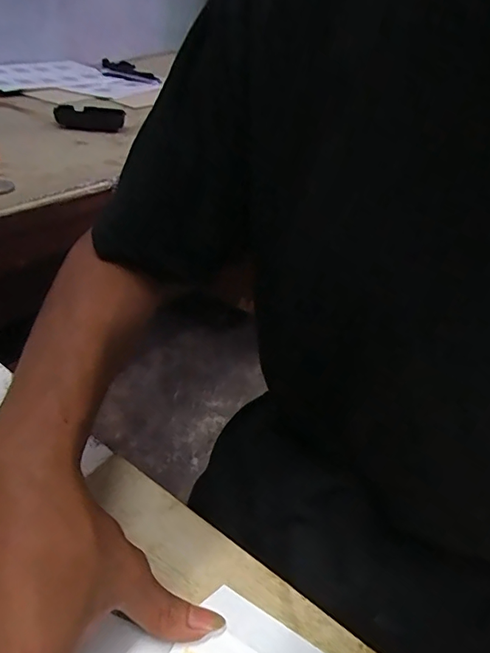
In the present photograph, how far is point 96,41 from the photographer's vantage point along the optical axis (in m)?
1.091

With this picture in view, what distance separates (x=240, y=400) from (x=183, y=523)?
1.071m

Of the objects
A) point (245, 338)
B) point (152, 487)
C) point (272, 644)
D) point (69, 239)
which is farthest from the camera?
point (245, 338)

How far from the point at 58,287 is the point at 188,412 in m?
1.023

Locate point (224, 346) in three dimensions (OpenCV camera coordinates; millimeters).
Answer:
(-72, 70, 1574)

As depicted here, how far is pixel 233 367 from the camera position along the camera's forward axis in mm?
1484

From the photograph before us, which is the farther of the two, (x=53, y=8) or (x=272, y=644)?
(x=53, y=8)

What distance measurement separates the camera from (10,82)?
908 mm

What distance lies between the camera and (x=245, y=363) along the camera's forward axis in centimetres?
149.4

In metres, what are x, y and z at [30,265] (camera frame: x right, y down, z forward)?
(-0.250, -0.071, 0.519)

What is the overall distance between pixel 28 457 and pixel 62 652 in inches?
3.27

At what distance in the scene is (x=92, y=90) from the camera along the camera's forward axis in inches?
40.47

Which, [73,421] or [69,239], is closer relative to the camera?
[73,421]

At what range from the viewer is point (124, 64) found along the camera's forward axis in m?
1.180

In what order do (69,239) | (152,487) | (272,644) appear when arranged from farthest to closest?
(69,239) > (152,487) > (272,644)

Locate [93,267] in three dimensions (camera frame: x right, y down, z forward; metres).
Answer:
(-0.111, -0.043, 0.328)

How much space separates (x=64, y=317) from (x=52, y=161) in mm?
382

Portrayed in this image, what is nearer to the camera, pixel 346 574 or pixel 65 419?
pixel 65 419

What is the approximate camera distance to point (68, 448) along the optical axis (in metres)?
0.226

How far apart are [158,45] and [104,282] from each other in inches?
49.00

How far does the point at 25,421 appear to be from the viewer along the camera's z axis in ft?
0.755

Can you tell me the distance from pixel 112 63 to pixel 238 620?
1262 mm

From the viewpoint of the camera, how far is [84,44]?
105.9 cm
